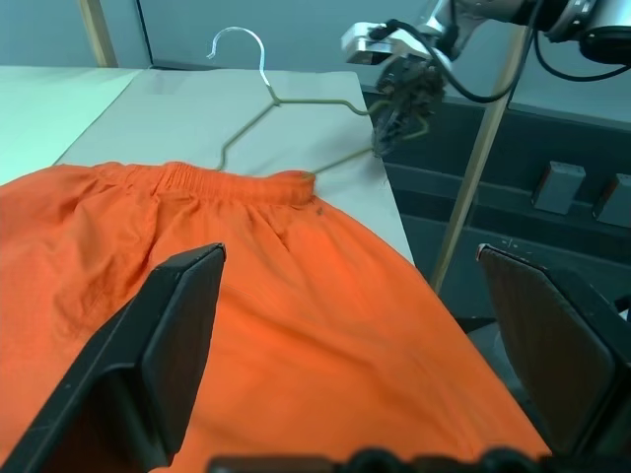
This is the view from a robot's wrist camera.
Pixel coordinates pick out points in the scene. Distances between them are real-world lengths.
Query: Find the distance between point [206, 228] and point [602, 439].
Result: 315 mm
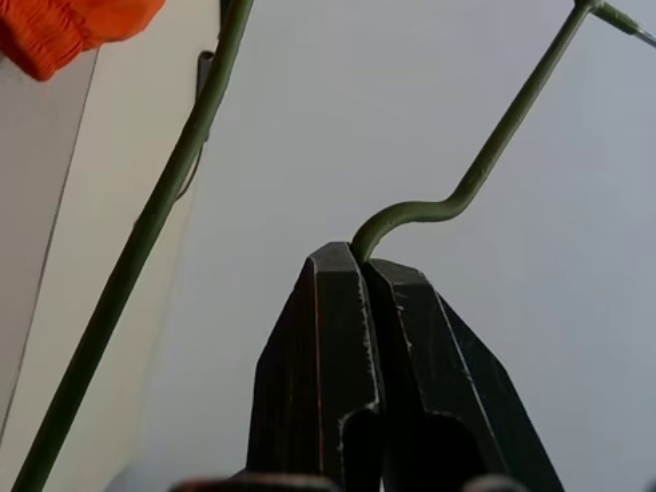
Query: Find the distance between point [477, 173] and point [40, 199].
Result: 282 mm
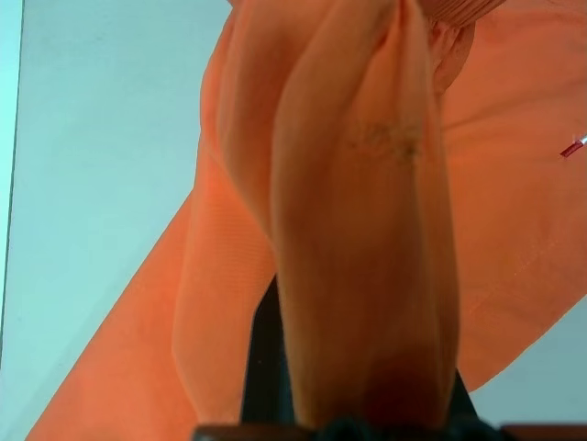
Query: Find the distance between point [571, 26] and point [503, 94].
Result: 50 mm
